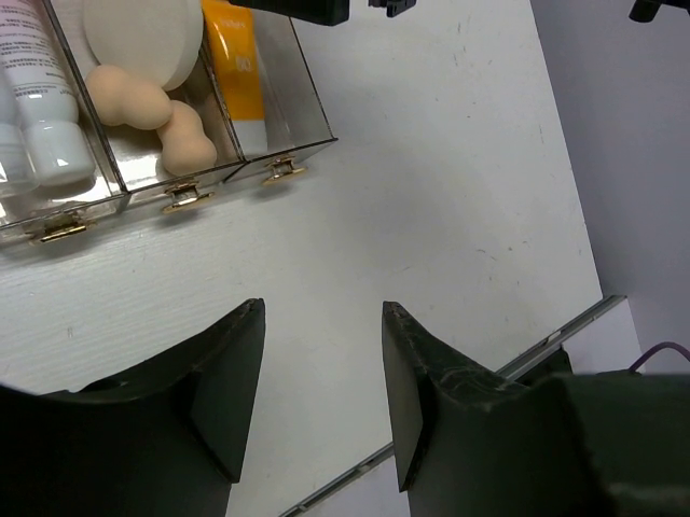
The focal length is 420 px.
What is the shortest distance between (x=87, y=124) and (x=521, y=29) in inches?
22.02

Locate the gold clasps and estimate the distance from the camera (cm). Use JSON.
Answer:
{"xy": [284, 169], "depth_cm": 33.6}

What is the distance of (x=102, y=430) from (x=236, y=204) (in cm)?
31.6

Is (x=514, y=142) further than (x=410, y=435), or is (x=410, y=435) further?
(x=514, y=142)

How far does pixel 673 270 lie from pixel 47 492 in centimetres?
75.2

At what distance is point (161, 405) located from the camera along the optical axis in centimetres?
6.6

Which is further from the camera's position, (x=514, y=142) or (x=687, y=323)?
(x=687, y=323)

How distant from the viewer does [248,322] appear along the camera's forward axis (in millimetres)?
123

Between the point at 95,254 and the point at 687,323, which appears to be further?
the point at 687,323

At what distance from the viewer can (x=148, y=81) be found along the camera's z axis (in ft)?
0.933

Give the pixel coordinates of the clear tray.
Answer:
(312, 119)

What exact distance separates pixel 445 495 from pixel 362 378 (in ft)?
1.131

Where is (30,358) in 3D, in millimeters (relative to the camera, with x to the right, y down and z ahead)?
(-201, 63, 275)

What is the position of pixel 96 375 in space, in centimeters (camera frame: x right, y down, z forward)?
(-16.8, 7.9, 29.3)

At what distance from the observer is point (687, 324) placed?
1.987ft

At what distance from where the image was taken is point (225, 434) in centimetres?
10.1

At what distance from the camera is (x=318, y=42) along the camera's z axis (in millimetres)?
404

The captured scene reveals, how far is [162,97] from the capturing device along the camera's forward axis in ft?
0.926

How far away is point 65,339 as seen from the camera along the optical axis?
0.285 metres
